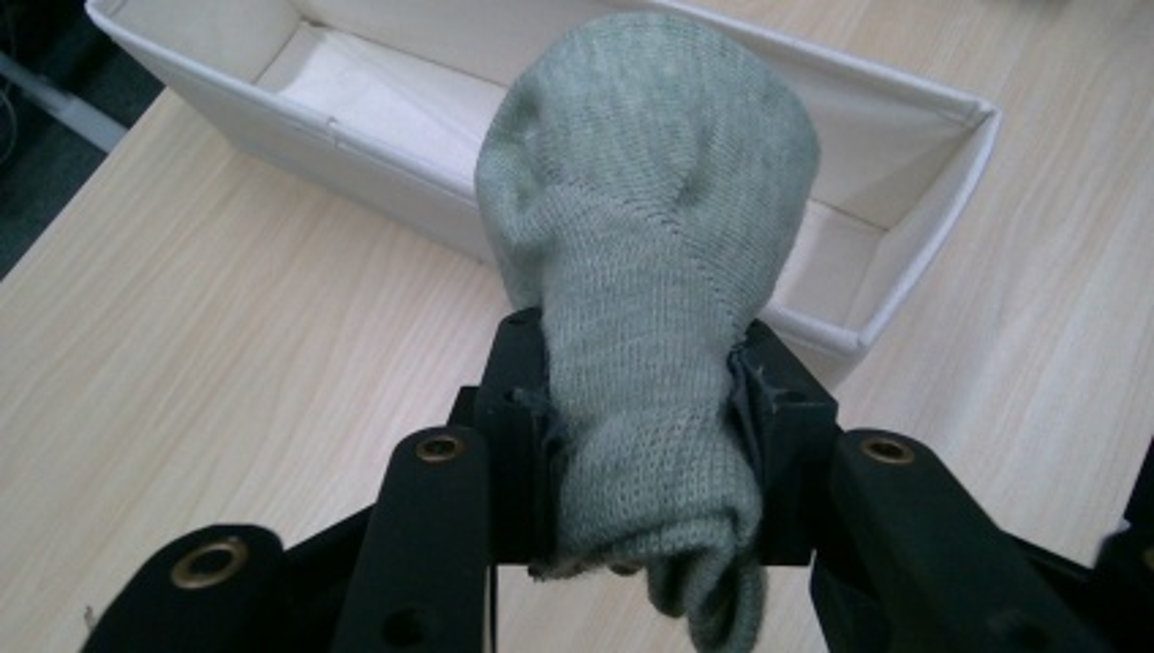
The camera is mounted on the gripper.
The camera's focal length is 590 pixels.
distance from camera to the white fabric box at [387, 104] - 0.358 m
